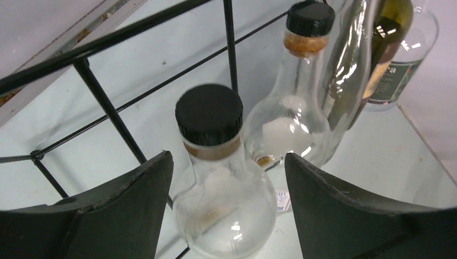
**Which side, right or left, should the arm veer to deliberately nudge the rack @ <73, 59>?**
Left

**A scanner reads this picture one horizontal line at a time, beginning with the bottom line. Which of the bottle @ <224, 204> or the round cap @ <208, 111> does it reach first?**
The bottle

